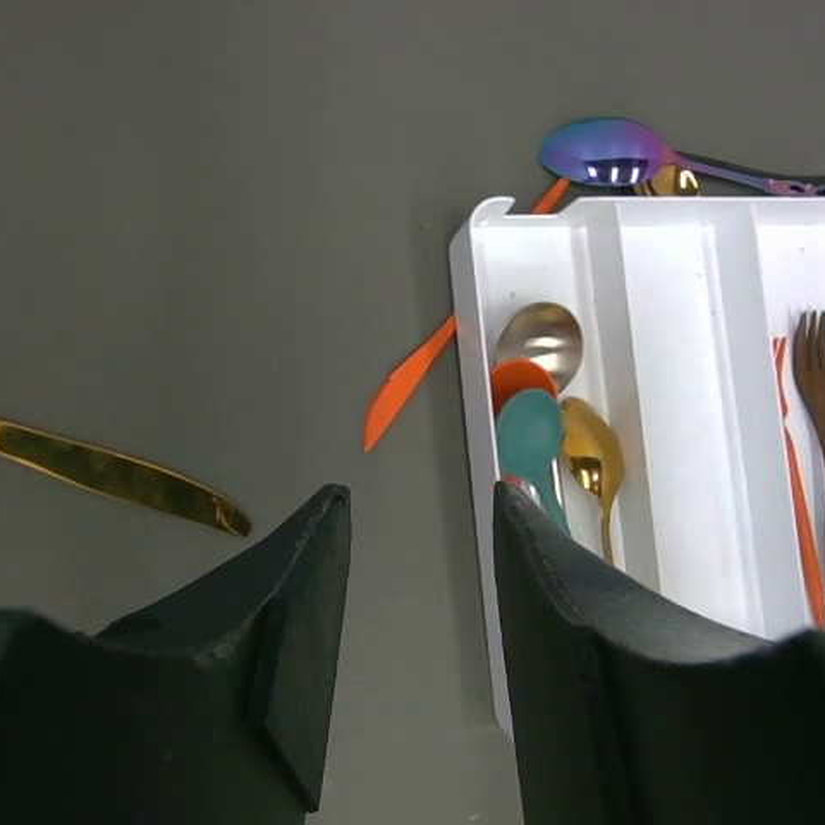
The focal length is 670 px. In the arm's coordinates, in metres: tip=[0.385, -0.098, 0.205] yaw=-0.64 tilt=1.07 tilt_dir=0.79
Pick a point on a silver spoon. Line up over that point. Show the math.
Silver spoon: pixel (540, 336)
Spot straight below the gripper: (334, 519)
Gap right in the picture ≈ 0.095 m
Gap up in the picture ≈ 0.087 m
Picture right, in the arm's axes = (cos(yaw), sin(yaw)) = (cos(-0.64), sin(-0.64)) = (0.802, -0.597)
Picture up, in the arm's axes = (-sin(yaw), cos(yaw)) = (0.597, 0.802)
Move = gap right × picture right + gap up × picture up = 0.095 × (0.802, -0.597) + 0.087 × (0.597, 0.802) = (0.128, 0.013) m
Target = tip + move = (0.385, -0.098) + (0.128, 0.013) = (0.513, -0.085) m
Length of the move = √(0.128² + 0.013²) = 0.129 m
Lined up before moving (within 0.02 m)? 0.129 ≥ 0.02, so no
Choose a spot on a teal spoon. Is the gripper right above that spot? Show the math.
Teal spoon: pixel (530, 430)
Spot straight below the gripper: (334, 519)
Gap right in the picture ≈ 0.088 m
Gap up in the picture ≈ 0.041 m
Picture right, in the arm's axes = (cos(yaw), sin(yaw)) = (cos(-0.64), sin(-0.64)) = (0.802, -0.597)
Picture up, in the arm's axes = (-sin(yaw), cos(yaw)) = (0.597, 0.802)
Move = gap right × picture right + gap up × picture up = 0.088 × (0.802, -0.597) + 0.041 × (0.597, 0.802) = (0.095, -0.020) m
Target = tip + move = (0.385, -0.098) + (0.095, -0.020) = (0.480, -0.118) m
Length of the move = √(0.095² + (-0.020)²) = 0.097 m
Lined up (within 0.02 m)? 0.097 ≥ 0.02, so no
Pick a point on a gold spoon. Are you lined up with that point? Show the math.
Gold spoon: pixel (592, 451)
Spot straight below the gripper: (334, 519)
Gap right in the picture ≈ 0.129 m
Gap up in the picture ≈ 0.034 m
Picture right, in the arm's axes = (cos(yaw), sin(yaw)) = (cos(-0.64), sin(-0.64)) = (0.802, -0.597)
Picture up, in the arm's axes = (-sin(yaw), cos(yaw)) = (0.597, 0.802)
Move = gap right × picture right + gap up × picture up = 0.129 × (0.802, -0.597) + 0.034 × (0.597, 0.802) = (0.124, -0.050) m
Target = tip + move = (0.385, -0.098) + (0.124, -0.050) = (0.509, -0.148) m
Length of the move = √(0.124² + (-0.050)²) = 0.134 m
Lined up (within 0.02 m)? 0.134 ≥ 0.02, so no
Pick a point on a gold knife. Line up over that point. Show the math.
Gold knife: pixel (79, 461)
Spot straight below the gripper: (334, 519)
Gap right in the picture ≈ -0.116 m
Gap up in the picture ≈ 0.026 m
Picture right, in the arm's axes = (cos(yaw), sin(yaw)) = (cos(-0.64), sin(-0.64)) = (0.802, -0.597)
Picture up, in the arm's axes = (-sin(yaw), cos(yaw)) = (0.597, 0.802)
Move = gap right × picture right + gap up × picture up = -0.116 × (0.802, -0.597) + 0.026 × (0.597, 0.802) = (-0.078, 0.090) m
Target = tip + move = (0.385, -0.098) + (-0.078, 0.090) = (0.307, -0.008) m
Length of the move = √((-0.078)² + 0.090²) = 0.119 m
Lined up before moving (within 0.02 m)? 0.119 ≥ 0.02, so no
